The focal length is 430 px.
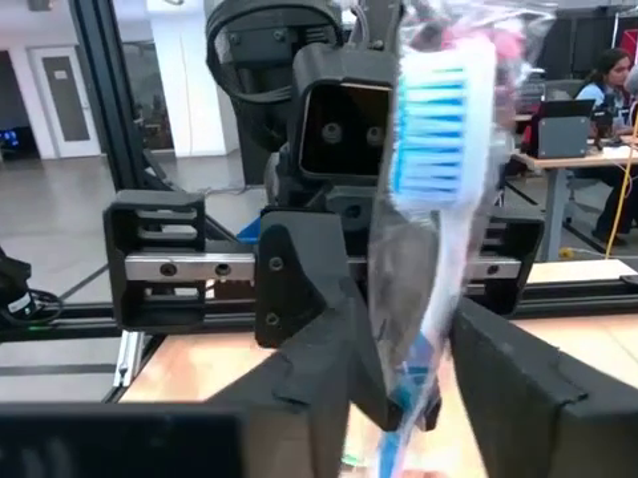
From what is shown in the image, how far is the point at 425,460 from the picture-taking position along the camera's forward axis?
1.246 ft

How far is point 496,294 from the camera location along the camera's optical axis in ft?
0.670

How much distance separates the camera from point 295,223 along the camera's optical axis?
0.521ft

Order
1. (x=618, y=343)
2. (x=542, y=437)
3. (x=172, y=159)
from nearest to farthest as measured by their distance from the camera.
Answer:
(x=542, y=437), (x=618, y=343), (x=172, y=159)

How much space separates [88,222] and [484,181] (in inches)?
172.79

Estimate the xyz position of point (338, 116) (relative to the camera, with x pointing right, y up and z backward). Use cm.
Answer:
(0.8, 5.0, -17.5)

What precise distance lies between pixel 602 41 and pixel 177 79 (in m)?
4.479

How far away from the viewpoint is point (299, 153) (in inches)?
7.28

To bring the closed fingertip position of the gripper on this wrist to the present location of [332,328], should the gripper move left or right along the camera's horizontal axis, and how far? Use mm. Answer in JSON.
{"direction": "left", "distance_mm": 18}

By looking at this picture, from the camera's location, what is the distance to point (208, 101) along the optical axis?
5.046m

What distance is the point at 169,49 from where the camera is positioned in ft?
15.847

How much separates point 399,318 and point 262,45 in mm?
171

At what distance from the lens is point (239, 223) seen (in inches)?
137.62

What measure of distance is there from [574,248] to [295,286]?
307.5 centimetres

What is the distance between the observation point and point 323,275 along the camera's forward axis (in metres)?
0.150

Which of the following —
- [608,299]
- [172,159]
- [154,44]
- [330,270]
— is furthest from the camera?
[172,159]

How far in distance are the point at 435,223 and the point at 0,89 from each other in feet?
19.874

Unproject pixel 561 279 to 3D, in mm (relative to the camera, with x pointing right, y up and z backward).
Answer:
(385, -64, -647)

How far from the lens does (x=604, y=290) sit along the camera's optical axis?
0.594 metres

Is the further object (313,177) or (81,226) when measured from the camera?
(81,226)

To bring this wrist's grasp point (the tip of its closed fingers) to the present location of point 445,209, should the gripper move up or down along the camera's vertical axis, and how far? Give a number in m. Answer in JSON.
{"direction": "up", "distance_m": 0.025}

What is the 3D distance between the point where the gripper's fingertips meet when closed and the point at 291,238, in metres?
0.060

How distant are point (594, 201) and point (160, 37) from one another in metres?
4.577

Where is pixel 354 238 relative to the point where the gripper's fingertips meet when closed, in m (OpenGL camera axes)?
(-0.005, 0.019, -0.077)

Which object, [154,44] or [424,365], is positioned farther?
[154,44]

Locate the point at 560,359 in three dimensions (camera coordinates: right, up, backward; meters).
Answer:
(0.040, -0.020, -0.068)

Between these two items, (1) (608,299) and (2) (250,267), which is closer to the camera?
(2) (250,267)
